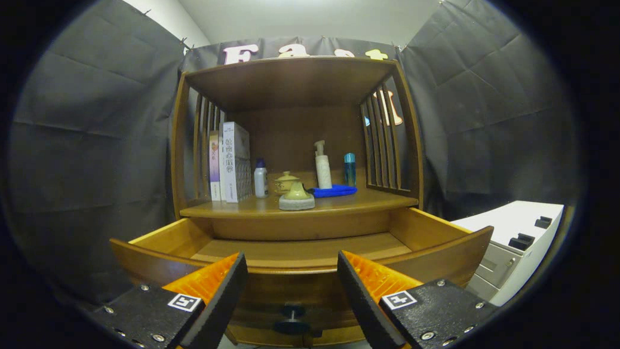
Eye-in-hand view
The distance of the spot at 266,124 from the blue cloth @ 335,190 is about 15.5 inches.
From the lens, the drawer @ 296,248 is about 16.7 inches away.
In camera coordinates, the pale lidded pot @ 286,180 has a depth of 23.1 inches.
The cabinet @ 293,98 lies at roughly 24.6 inches from the camera.
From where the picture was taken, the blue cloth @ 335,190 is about 22.0 inches away.
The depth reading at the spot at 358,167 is 28.8 inches.
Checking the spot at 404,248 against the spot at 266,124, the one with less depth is the spot at 404,248.
